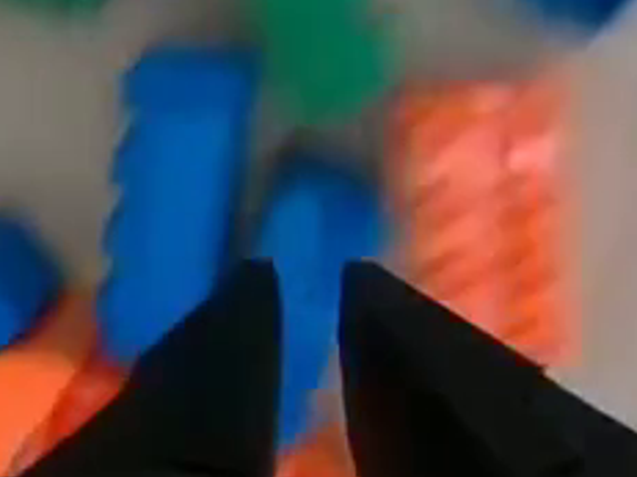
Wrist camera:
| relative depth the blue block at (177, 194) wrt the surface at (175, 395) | 104 millimeters. |
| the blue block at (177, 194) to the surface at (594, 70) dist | 92 millimeters. |
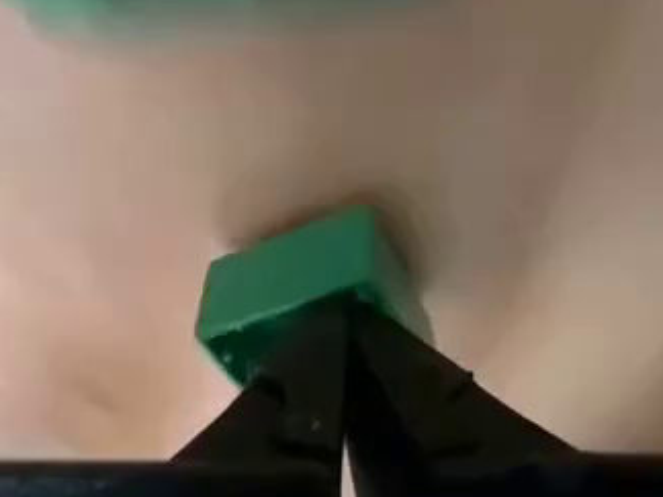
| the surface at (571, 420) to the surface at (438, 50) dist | 81 millimeters. |
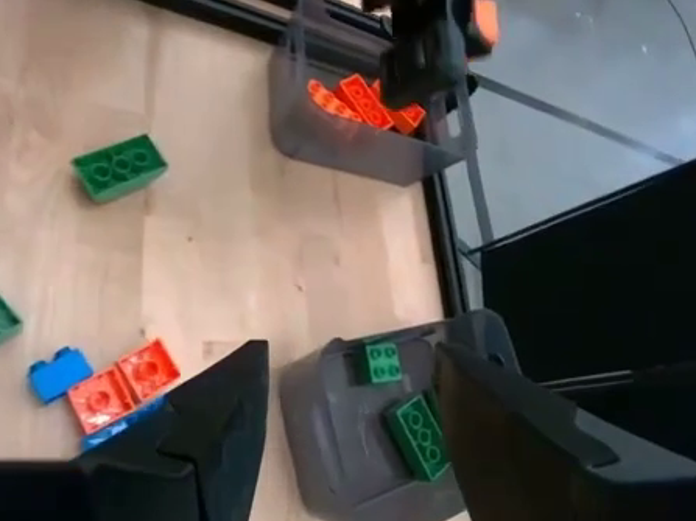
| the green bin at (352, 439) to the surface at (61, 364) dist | 238 millimeters. |
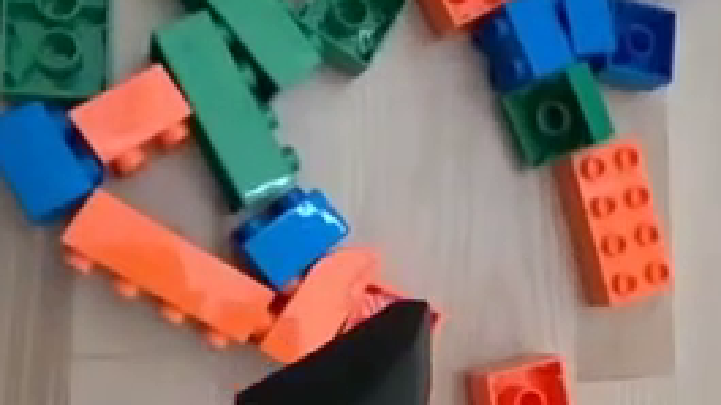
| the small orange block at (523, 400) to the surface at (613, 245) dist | 71 millimeters. |
